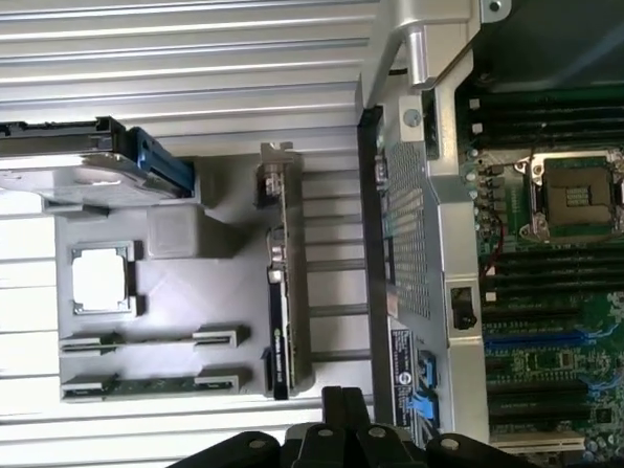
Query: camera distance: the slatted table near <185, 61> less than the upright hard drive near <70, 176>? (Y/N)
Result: N
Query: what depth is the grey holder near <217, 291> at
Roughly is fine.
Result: That's 35 cm.
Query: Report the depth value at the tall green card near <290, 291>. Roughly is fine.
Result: It's about 28 cm away.
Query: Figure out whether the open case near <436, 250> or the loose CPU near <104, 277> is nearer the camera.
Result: The open case is closest.
